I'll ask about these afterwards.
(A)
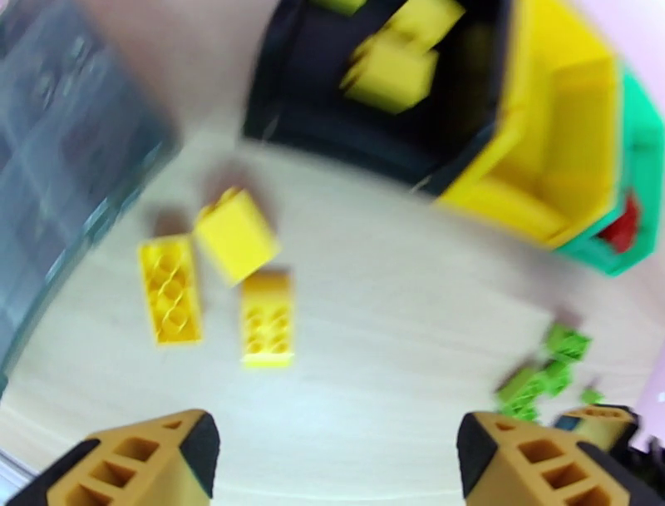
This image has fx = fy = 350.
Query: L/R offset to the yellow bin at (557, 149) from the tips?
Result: 18.2 centimetres right
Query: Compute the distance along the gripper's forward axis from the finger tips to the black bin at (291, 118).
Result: 11.7 centimetres
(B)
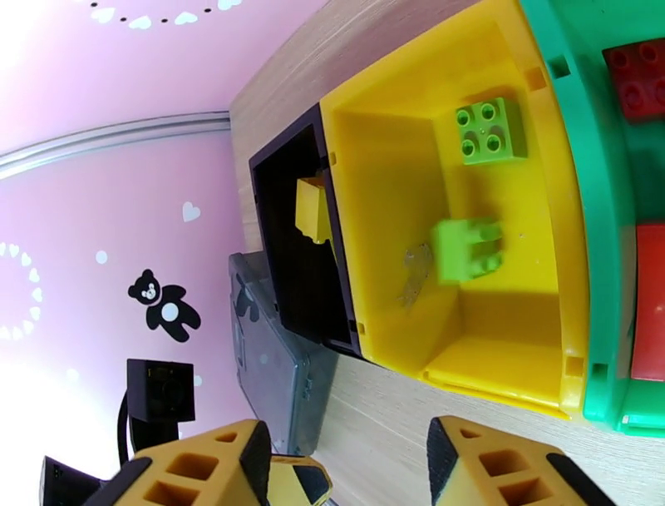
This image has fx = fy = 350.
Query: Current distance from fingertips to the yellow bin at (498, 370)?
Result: 11.0 centimetres
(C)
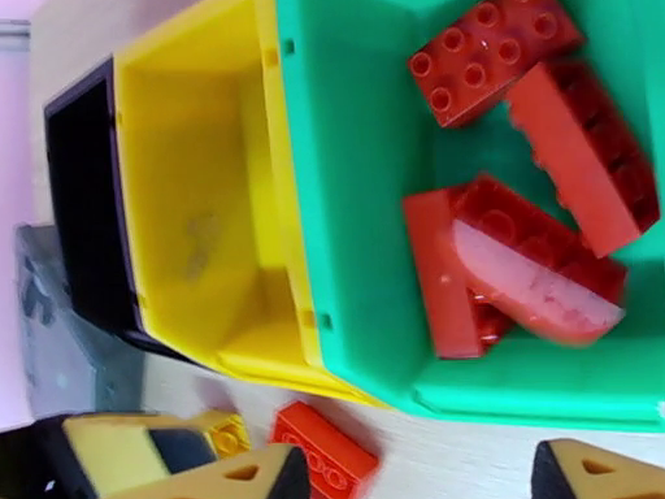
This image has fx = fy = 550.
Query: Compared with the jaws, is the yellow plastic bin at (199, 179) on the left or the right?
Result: Left
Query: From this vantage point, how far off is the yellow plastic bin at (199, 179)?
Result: 26.8 centimetres
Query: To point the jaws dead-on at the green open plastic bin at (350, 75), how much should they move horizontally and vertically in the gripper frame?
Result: 2.3 centimetres left, then 3.7 centimetres up
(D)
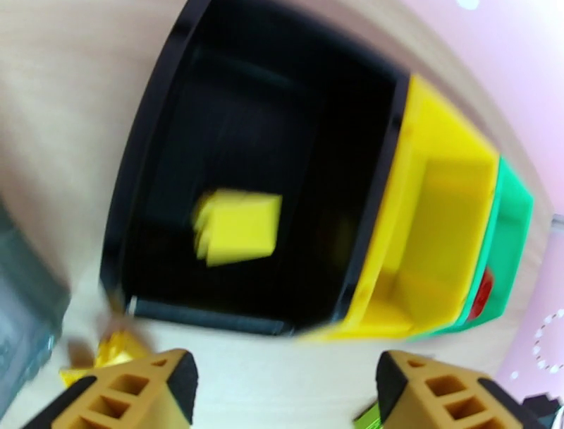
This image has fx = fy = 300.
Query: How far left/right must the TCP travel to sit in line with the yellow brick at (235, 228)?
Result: 2.9 centimetres left
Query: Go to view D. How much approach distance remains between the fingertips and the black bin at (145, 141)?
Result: 4.2 centimetres
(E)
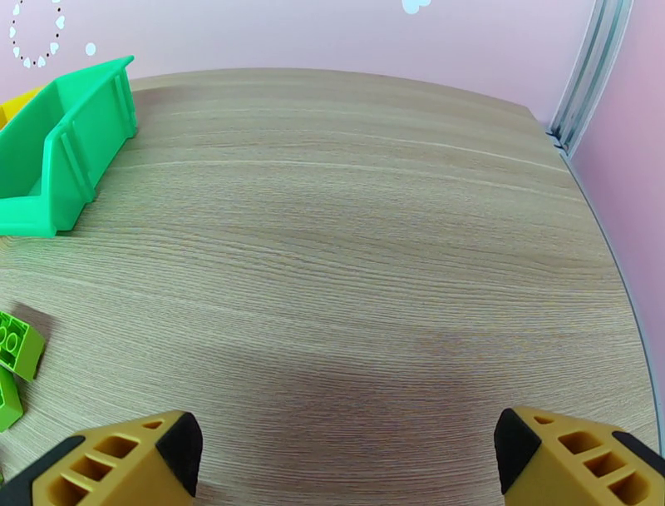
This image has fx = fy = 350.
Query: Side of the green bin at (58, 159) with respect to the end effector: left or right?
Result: Left
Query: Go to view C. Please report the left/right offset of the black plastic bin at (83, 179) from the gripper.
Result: 22.2 centimetres left
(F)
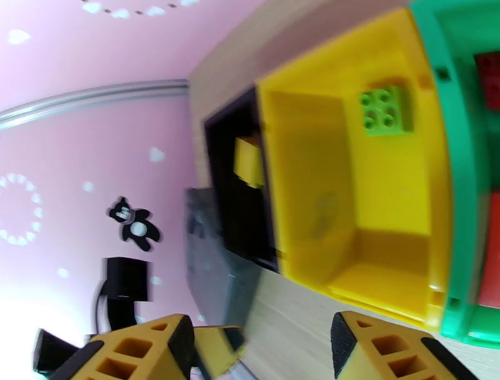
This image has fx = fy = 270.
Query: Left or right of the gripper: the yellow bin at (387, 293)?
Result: Right
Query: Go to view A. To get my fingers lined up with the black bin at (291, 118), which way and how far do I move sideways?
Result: 2.3 centimetres left
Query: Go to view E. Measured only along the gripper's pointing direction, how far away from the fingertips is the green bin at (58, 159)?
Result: 12.2 centimetres
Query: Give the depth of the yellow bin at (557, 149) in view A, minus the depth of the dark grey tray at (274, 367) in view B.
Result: -16.0 centimetres
